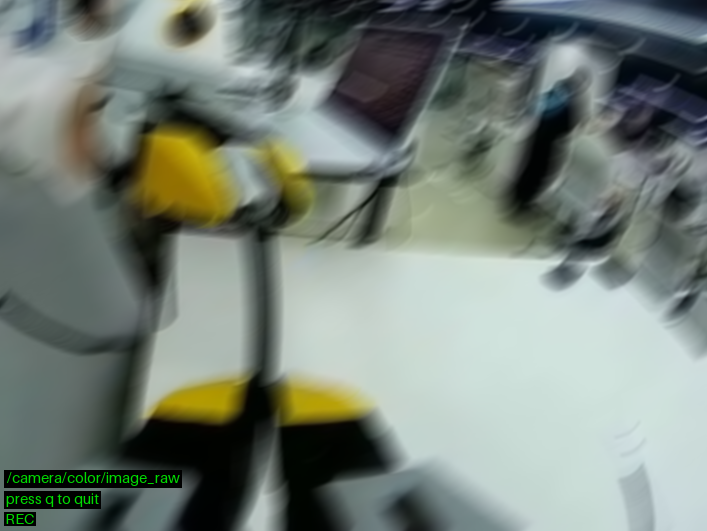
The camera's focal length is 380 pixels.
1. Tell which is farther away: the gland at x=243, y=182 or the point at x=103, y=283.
point at x=103, y=283
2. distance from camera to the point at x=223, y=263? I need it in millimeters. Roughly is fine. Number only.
510
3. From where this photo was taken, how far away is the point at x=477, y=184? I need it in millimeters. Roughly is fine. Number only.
4053
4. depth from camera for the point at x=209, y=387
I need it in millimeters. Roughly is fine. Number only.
101
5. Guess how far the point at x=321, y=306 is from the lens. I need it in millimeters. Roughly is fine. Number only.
495
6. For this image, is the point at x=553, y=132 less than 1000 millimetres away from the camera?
no
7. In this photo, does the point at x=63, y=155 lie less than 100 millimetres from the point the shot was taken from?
no
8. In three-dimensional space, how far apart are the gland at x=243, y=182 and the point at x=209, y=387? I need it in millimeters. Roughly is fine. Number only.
71
